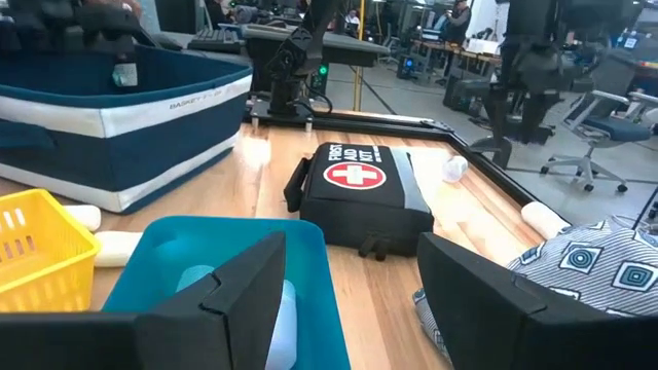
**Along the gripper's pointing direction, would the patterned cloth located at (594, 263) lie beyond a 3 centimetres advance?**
Yep

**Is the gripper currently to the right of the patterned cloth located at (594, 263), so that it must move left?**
Nope

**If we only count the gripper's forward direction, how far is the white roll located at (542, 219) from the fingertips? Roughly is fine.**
Approximately 29 centimetres

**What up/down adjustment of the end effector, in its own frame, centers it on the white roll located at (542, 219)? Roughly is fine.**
Down: 13 centimetres

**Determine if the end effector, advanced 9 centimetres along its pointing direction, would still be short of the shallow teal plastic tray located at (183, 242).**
Yep

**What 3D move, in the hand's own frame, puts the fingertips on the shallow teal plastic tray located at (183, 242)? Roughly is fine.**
Left: 12 centimetres / down: 8 centimetres / forward: 13 centimetres

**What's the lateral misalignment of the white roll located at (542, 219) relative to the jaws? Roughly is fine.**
Right: 27 centimetres

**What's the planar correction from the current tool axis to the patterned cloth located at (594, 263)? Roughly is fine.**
Right: 15 centimetres / down: 6 centimetres

